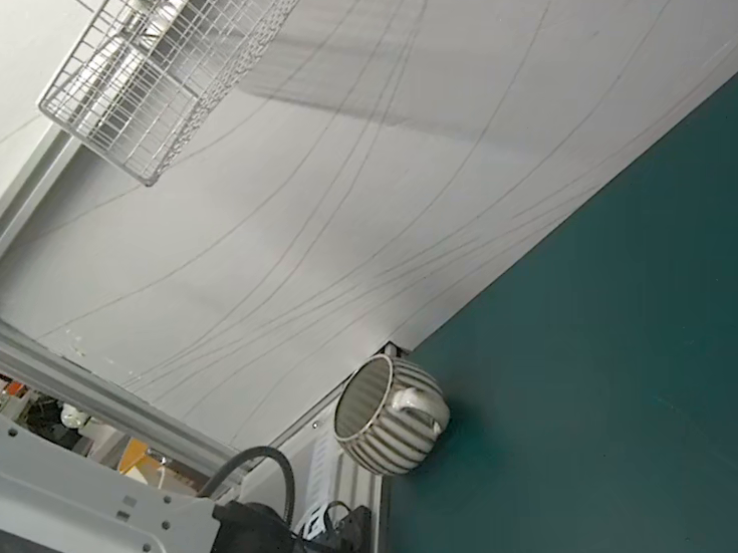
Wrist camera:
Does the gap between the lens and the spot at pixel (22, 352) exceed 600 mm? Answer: yep
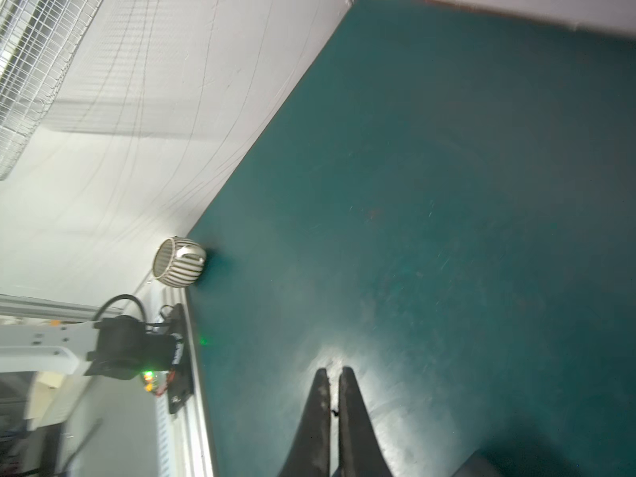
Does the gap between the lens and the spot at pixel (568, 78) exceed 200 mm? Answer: yep
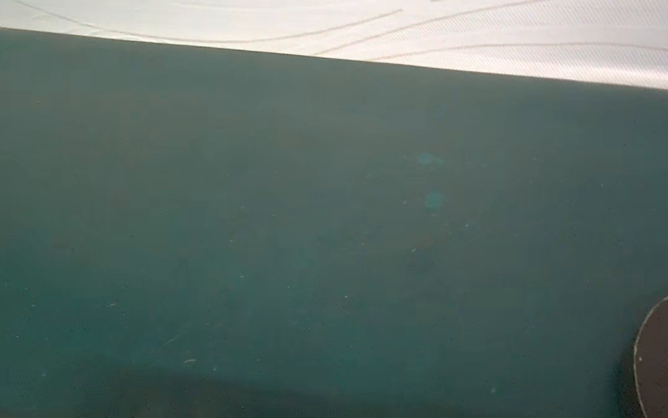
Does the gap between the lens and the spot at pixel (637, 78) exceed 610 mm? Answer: nope
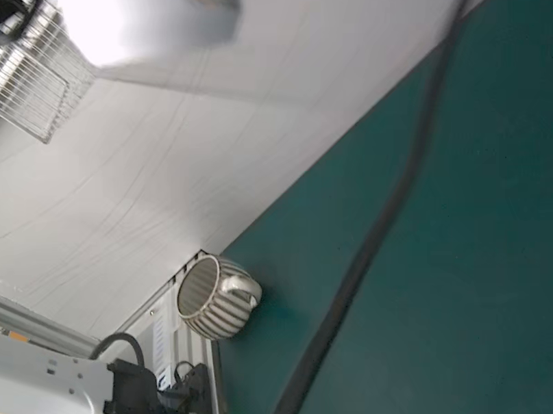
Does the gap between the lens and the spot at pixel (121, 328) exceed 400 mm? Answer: yep
